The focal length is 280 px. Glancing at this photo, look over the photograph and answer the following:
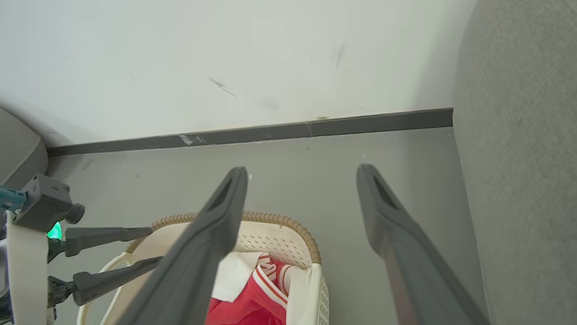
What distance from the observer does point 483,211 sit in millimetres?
241

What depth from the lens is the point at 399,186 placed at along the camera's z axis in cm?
47.2

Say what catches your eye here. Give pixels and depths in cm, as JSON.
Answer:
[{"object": "plain white wall", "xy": [181, 32], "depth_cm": 47.3}, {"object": "dark skirting strip", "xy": [264, 130], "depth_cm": 62.8}]

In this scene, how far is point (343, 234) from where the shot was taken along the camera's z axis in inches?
17.83

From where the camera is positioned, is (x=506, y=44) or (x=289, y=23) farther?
(x=289, y=23)

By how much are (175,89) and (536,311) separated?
2.046 feet

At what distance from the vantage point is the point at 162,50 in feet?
1.682

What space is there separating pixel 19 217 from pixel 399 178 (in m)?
0.490

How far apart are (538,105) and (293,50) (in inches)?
13.95

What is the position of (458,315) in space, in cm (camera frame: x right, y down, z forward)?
(3.5, 3.1, 5.7)

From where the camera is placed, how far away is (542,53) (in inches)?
6.63

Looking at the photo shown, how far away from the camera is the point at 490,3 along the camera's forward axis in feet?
0.811

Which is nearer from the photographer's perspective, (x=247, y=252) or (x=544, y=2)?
(x=544, y=2)

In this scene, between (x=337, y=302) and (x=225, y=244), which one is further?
(x=337, y=302)

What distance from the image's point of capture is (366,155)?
533 mm

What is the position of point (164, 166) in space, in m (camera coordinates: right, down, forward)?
(-0.324, 0.011, 0.729)

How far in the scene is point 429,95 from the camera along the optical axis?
1.531 ft

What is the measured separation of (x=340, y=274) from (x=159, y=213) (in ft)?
1.397
